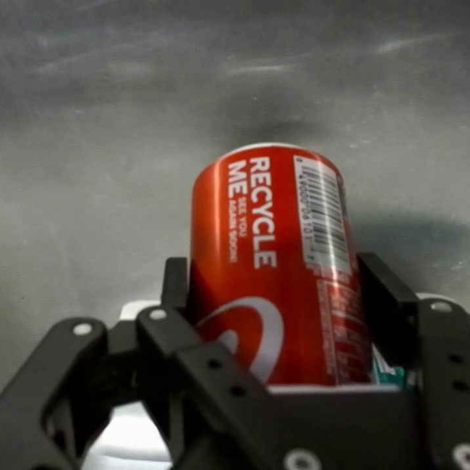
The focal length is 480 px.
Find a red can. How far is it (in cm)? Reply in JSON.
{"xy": [275, 292], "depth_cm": 13.2}
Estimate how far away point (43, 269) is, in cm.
25.3
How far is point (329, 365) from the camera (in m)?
0.123
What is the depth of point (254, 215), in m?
0.145
